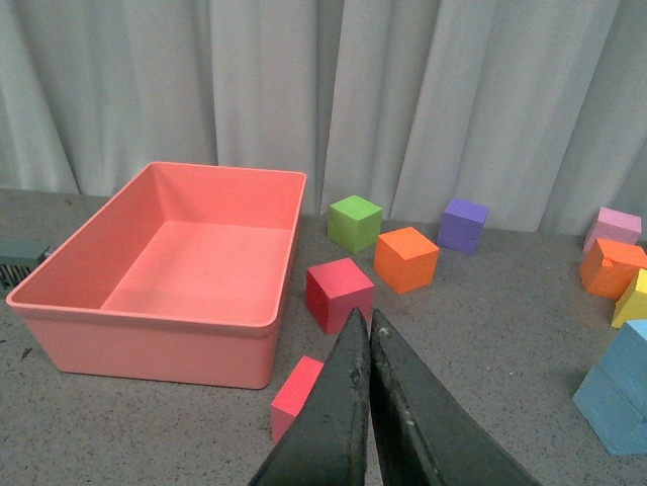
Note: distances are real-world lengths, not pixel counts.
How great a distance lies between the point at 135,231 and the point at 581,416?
0.596 metres

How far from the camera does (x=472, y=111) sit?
0.642 metres

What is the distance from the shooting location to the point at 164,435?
36.8cm

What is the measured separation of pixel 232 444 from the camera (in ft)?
1.199

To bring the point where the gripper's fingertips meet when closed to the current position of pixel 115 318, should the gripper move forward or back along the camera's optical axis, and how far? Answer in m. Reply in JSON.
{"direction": "forward", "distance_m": 0.249}

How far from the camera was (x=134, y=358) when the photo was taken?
1.283 ft

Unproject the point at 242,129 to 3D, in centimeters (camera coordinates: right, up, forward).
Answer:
(-13.4, 19.9, 67.1)

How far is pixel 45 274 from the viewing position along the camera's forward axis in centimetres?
39.9

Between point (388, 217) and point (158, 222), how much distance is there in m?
0.399

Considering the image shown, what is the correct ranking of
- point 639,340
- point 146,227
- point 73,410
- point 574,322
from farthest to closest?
1. point 146,227
2. point 574,322
3. point 73,410
4. point 639,340

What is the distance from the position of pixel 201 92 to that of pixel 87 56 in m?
0.188

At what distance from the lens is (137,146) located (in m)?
0.716

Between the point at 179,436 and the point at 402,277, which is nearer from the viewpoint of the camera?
the point at 179,436

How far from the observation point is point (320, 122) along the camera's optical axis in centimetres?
66.8

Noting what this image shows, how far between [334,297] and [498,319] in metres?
0.235

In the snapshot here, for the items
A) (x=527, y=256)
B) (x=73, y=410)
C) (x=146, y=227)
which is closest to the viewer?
(x=73, y=410)

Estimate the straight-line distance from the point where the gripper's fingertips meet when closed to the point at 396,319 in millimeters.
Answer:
429

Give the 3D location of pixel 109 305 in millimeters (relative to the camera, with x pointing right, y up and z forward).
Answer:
(-267, -70, 503)

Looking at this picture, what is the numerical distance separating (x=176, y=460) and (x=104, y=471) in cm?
5.8

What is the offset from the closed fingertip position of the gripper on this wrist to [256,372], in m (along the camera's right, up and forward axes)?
(-0.075, -0.101, 0.291)

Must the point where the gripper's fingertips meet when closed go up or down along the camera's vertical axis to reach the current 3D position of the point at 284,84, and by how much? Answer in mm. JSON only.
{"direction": "up", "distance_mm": 273}

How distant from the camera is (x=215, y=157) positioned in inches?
28.35

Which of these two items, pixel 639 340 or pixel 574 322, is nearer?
pixel 639 340

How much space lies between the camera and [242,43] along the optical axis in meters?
0.599

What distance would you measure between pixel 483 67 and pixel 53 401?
0.697 metres

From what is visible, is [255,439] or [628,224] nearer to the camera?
[255,439]

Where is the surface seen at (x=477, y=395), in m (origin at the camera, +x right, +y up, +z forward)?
(0.164, -0.155, 0.426)
